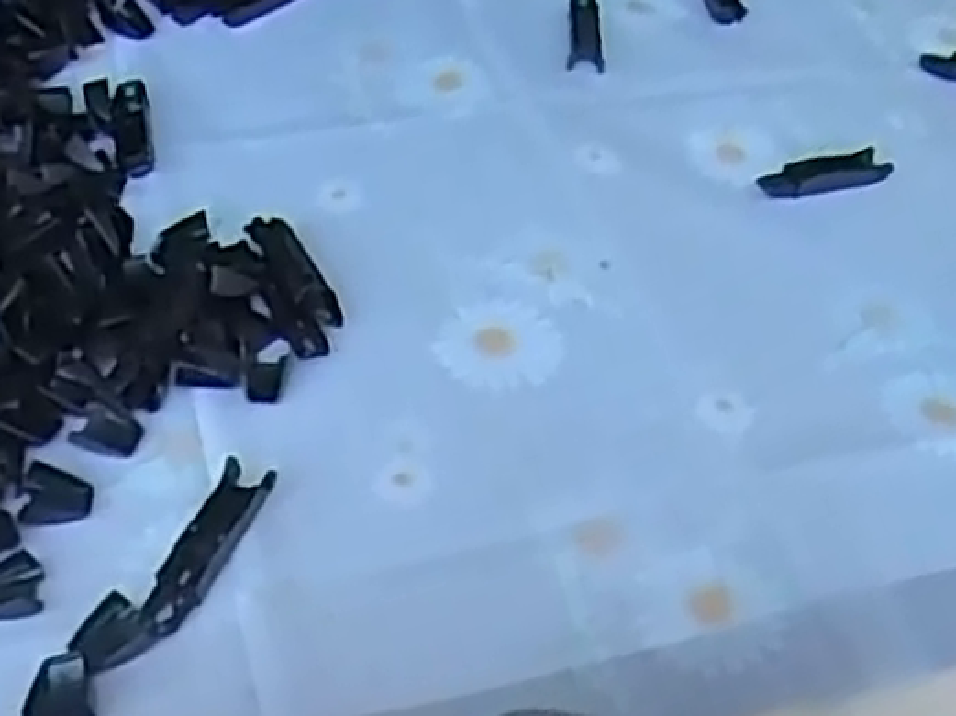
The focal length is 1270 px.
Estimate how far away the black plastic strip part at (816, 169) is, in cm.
58.9
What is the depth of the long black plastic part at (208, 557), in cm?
41.6
